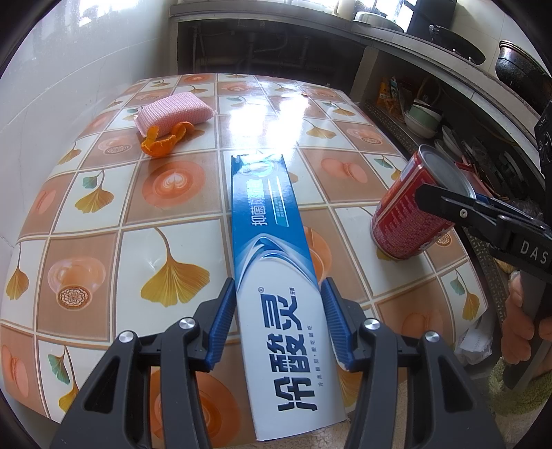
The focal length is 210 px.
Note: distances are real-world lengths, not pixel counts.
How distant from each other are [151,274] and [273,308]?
0.095 meters

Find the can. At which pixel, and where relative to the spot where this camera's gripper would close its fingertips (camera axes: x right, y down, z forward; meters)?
[414, 211], offset (0.100, -0.050, 0.000)

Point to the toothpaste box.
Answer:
[273,263]

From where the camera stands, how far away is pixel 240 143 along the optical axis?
236 mm

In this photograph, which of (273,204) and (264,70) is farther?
(264,70)

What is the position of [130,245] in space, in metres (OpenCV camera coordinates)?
(-0.116, 0.010, 0.141)

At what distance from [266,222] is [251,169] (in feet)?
0.173

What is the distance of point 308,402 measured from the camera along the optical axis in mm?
67

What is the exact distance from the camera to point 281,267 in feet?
0.376

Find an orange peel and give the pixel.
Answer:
(162, 138)

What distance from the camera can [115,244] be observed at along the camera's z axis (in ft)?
0.454

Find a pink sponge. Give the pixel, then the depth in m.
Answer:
(173,112), 0.214 m

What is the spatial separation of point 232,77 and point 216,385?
554mm

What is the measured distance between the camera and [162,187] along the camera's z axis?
179 mm

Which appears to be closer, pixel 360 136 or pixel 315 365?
pixel 315 365

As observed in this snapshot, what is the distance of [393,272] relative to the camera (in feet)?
0.539

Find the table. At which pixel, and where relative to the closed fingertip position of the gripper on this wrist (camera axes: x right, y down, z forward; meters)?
(104, 193), offset (-0.177, -0.075, 0.033)

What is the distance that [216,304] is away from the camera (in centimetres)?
8.9

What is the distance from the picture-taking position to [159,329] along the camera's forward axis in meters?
0.113

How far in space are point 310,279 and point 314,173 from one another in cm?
14.5

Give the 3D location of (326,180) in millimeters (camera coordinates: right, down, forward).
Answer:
(54, -56, 220)

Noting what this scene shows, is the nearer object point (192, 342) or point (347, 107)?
point (192, 342)
